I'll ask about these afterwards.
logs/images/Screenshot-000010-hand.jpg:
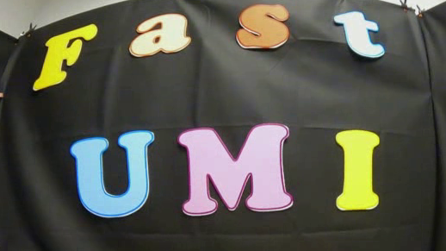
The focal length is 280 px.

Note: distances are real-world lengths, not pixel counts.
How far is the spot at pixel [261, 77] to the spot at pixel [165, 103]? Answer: around 34.5 cm
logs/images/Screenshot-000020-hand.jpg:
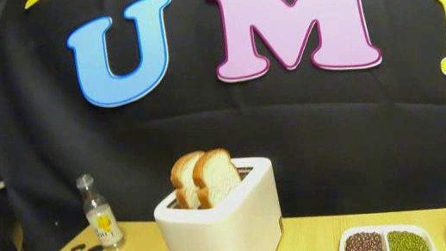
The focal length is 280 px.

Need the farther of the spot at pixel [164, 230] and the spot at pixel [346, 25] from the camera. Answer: the spot at pixel [346, 25]
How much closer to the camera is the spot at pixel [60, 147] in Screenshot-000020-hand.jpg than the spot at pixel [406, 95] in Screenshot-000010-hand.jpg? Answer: 22.4 cm
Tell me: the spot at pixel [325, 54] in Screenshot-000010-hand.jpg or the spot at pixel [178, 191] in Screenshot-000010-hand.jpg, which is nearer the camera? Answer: the spot at pixel [178, 191] in Screenshot-000010-hand.jpg
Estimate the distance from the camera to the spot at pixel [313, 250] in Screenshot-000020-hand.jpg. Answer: around 39.7 cm
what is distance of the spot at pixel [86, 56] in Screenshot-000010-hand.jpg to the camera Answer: around 102.4 cm
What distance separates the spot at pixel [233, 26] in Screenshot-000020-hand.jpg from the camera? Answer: around 58.6 cm
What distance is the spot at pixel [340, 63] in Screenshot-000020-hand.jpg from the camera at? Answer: around 55.0 cm
